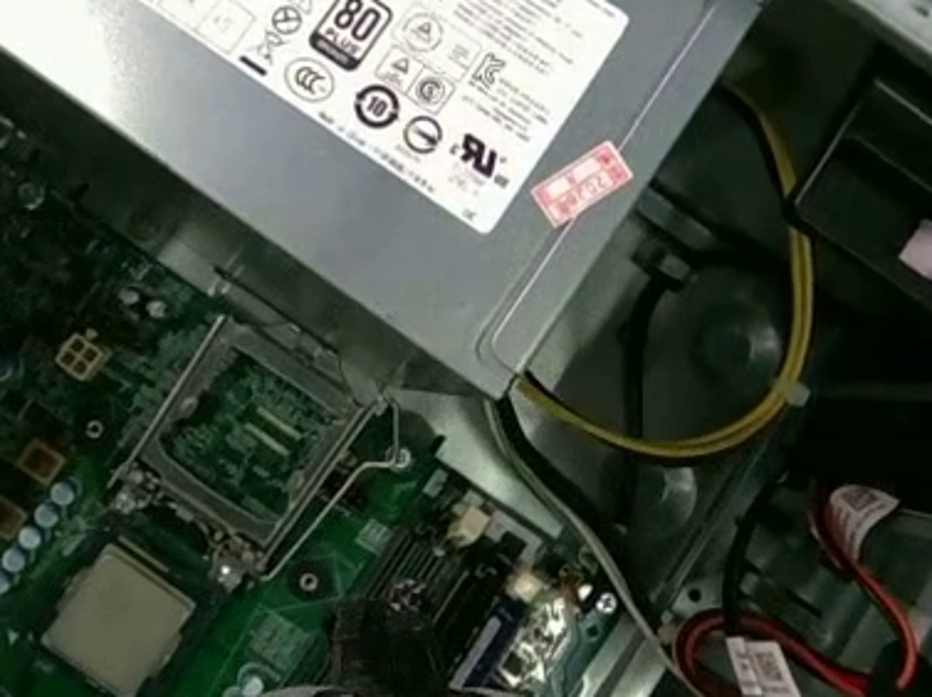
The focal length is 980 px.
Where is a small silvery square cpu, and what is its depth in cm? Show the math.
Position in the image: (117, 614)
Opposite edges: (79, 674), (160, 568)
Apparent span = √((160 − 79)² + (674 − 568)²) = 133 px
True span ≈ 3.6 cm
Distance = focal length × true span / apparent span = 980 × 3.6 / 133 = 26.5 cm
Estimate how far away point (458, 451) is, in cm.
29.3
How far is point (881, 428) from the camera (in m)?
0.26
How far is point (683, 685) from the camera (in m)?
0.29
